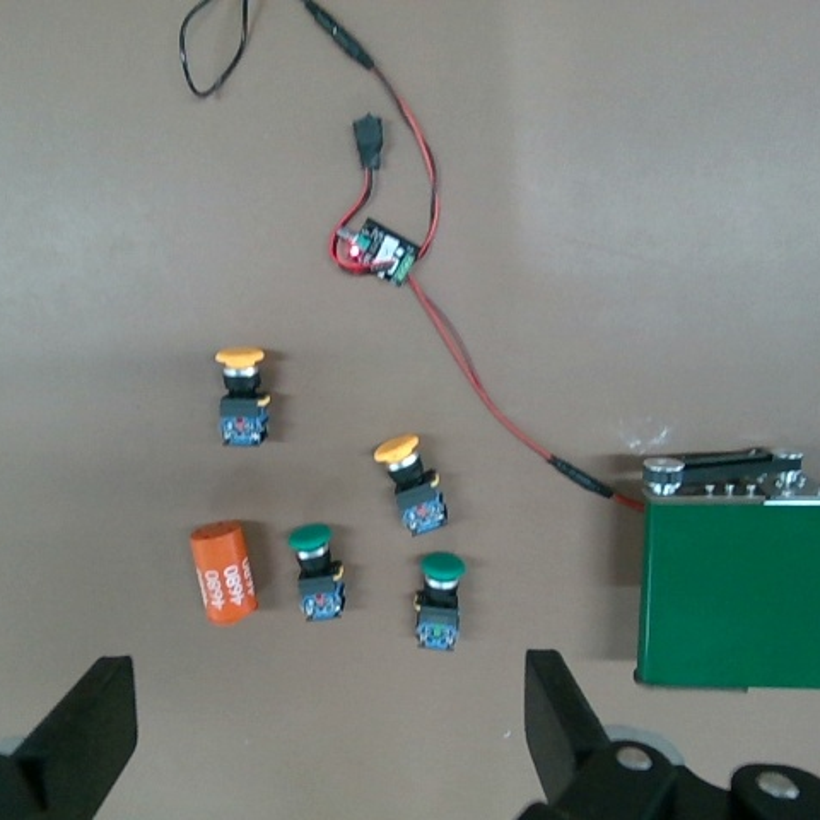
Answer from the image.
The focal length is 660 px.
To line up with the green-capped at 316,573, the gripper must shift left.
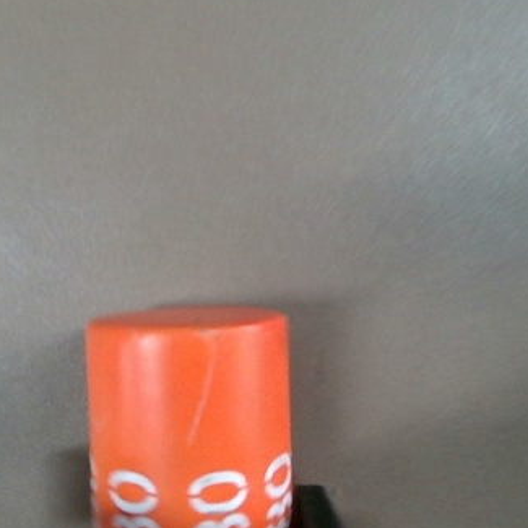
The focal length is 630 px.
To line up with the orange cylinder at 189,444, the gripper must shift right.
